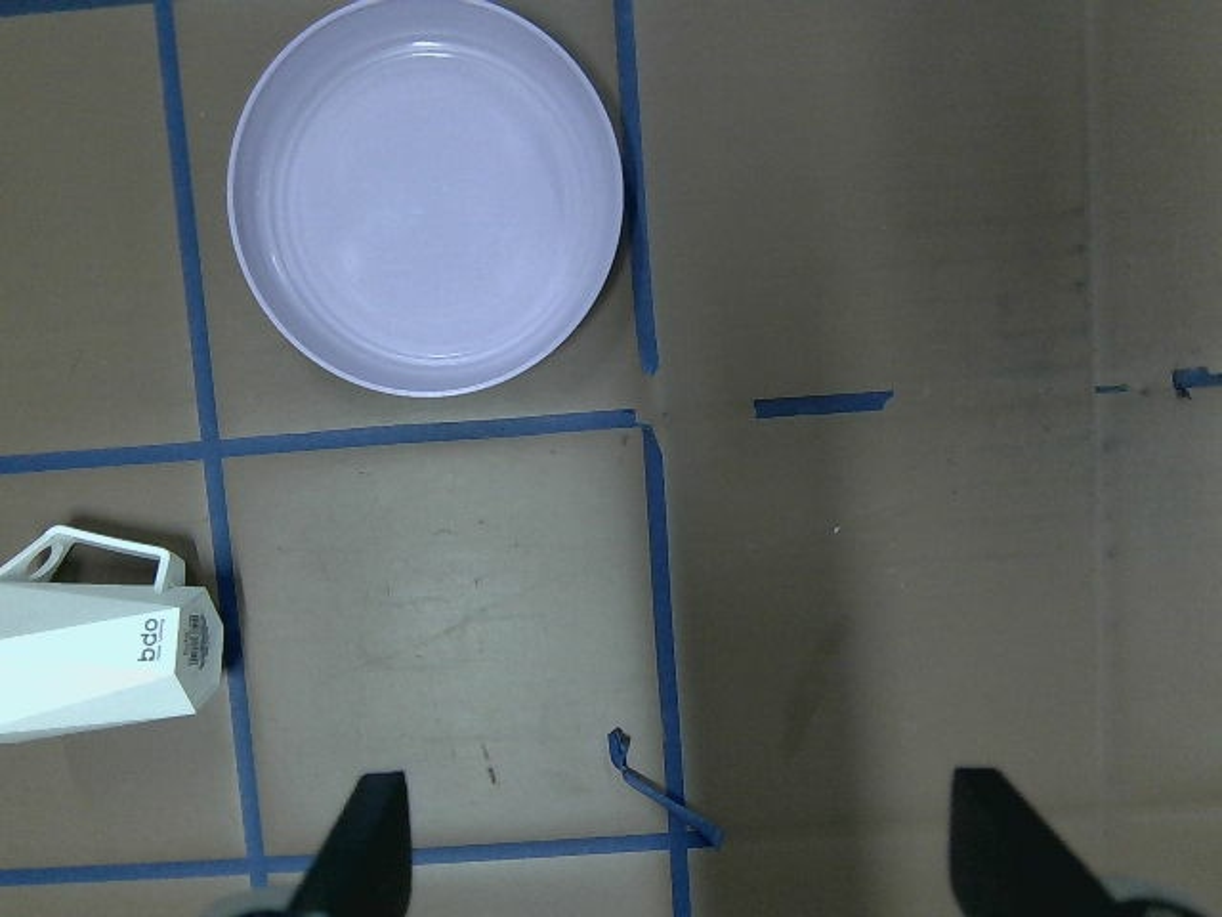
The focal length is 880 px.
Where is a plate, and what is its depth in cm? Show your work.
Location: (426, 176)
Endpoints: (228, 198), (621, 198)
Apparent span = 621 - 228 = 393 px
Real span ~ 19.9 cm
Depth = focal length * real span / apparent span = 880 * 19.9 / 393 = 44.6 cm
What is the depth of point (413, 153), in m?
0.461
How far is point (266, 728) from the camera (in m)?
0.495
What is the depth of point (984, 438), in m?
0.474
